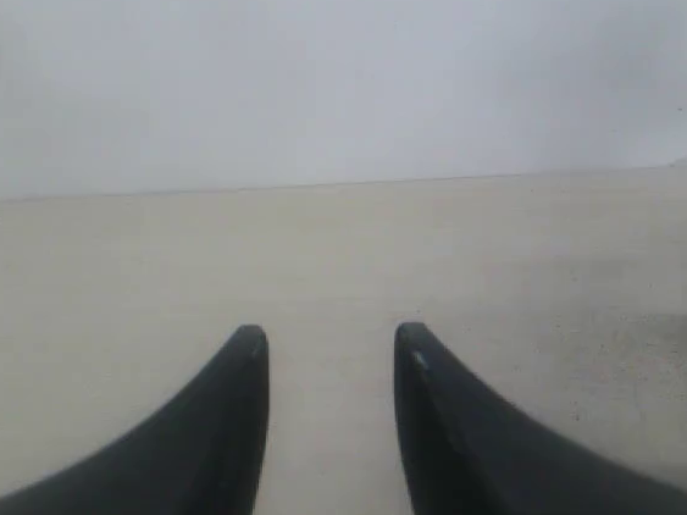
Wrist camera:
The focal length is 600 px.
Find the distance between point (x=571, y=230) and the camera. (Unit: m) Just the number.
Answer:
0.567
Given 0.4m, is point (x=143, y=299) nearer the camera than that?
Answer:
No.
Depth check: which is nearer the camera, point (x=125, y=413) or point (x=359, y=65)?
Answer:
point (x=125, y=413)
Check the photo: how much farther is point (x=596, y=204) than point (x=138, y=322)? (Unit: m) Just the number.
Answer:
0.143
